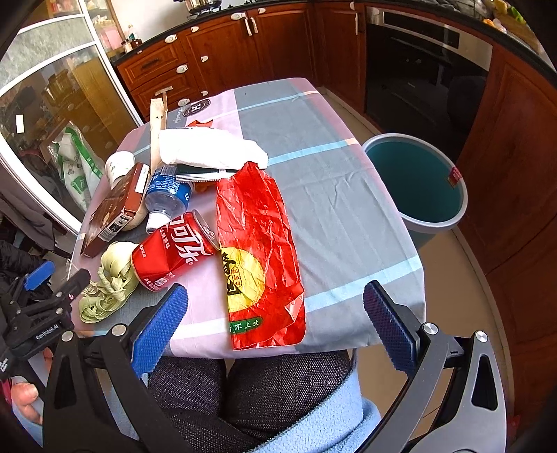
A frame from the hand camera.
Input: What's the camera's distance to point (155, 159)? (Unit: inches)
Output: 12.0 in
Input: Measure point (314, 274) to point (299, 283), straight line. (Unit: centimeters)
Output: 3.0 cm
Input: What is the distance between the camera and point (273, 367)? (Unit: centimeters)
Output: 19.9 cm
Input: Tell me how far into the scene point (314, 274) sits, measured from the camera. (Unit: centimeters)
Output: 21.1 cm
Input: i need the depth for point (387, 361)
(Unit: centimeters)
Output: 50.2 cm
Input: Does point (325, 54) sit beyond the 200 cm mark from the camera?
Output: no
